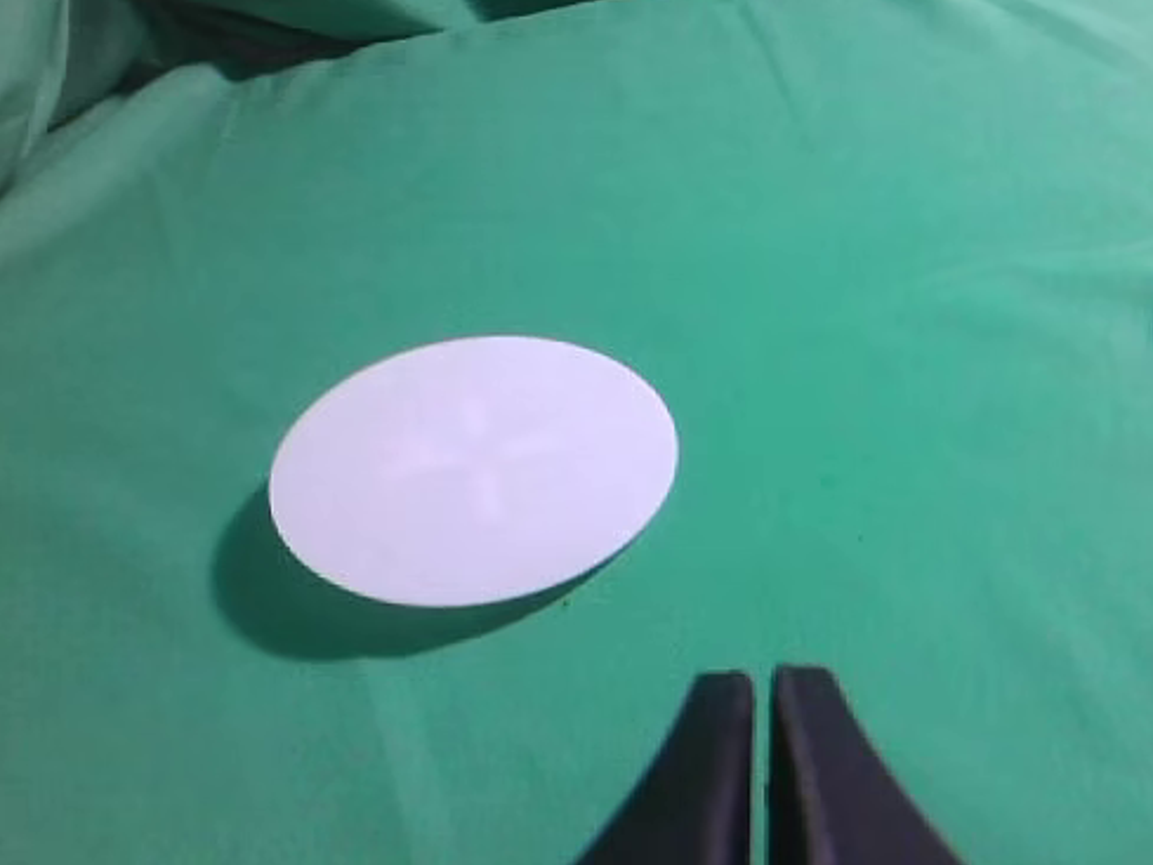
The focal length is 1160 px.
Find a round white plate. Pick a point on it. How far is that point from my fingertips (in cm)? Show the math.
Where the fingertips would meet: pixel (767, 757), depth ≈ 12.0 cm
Round white plate: pixel (475, 470), depth ≈ 34.7 cm
Forward = object depth − fingertip depth = 34.7 − 12.0 = 22.7 cm
Right of the fingertips ≈ -8.3 cm
Down from the fingertips ≈ -2.6 cm
Total distance = √(forward² + right² + down²) = √(22.7² + (-8.3)² + (-2.6)²) = 24.3 cm
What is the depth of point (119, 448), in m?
0.393
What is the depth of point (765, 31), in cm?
60.1
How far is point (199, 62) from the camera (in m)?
0.662
